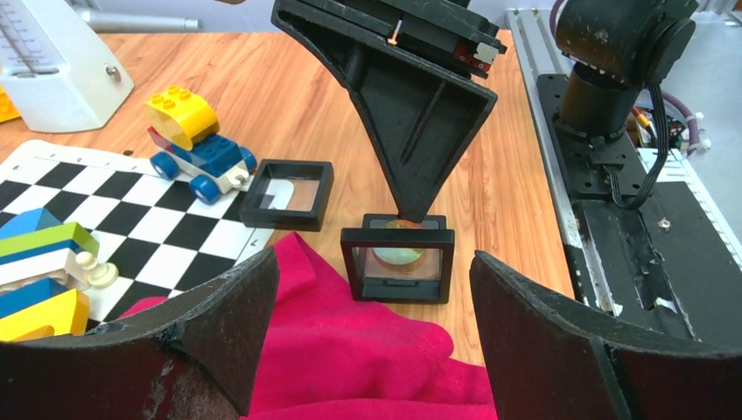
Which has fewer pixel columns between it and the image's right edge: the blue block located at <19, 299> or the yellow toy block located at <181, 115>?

The yellow toy block

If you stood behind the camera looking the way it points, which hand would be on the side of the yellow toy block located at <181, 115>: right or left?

Left

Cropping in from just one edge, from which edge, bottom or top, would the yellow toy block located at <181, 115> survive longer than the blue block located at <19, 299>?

Bottom

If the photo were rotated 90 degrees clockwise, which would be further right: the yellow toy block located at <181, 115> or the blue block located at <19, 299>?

The yellow toy block

